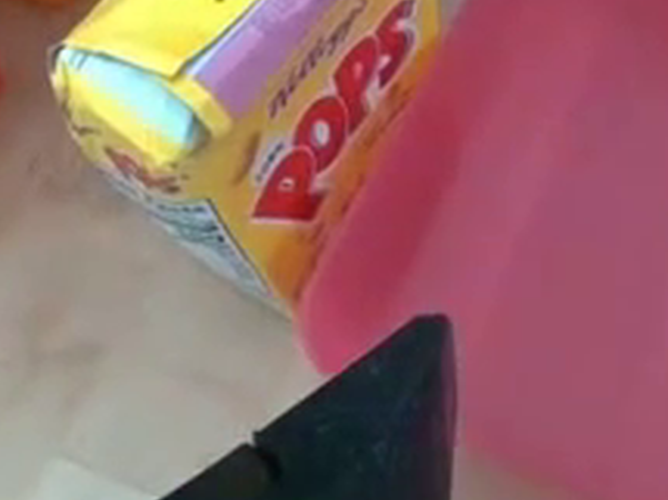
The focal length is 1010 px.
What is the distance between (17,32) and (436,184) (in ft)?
0.460

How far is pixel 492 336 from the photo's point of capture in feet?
0.940

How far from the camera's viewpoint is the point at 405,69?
243 mm

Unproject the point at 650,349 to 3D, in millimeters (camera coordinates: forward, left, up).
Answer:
(280, -91, -29)

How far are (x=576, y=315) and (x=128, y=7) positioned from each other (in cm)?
15.8

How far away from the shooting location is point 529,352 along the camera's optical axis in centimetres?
28.4

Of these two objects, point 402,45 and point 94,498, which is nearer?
point 402,45

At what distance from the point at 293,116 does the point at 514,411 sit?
11.7 centimetres

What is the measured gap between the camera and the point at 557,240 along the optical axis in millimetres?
293

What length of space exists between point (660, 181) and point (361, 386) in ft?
0.757

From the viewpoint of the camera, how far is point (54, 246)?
30.8cm

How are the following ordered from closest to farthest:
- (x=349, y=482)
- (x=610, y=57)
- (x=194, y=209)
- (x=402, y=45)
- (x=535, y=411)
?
(x=349, y=482)
(x=194, y=209)
(x=402, y=45)
(x=535, y=411)
(x=610, y=57)

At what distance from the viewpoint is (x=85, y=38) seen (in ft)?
0.611

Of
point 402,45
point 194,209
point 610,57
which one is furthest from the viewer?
point 610,57

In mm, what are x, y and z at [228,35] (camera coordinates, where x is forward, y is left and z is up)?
(180, 18, 38)

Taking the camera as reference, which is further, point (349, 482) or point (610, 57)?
point (610, 57)

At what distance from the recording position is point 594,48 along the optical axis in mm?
311

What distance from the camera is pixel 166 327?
29.7cm

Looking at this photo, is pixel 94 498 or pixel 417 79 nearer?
pixel 417 79

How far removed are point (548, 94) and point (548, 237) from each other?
0.047 m

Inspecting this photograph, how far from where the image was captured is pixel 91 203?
1.020ft

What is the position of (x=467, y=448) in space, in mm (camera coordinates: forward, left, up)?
(278, -37, -54)

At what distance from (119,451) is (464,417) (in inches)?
3.64
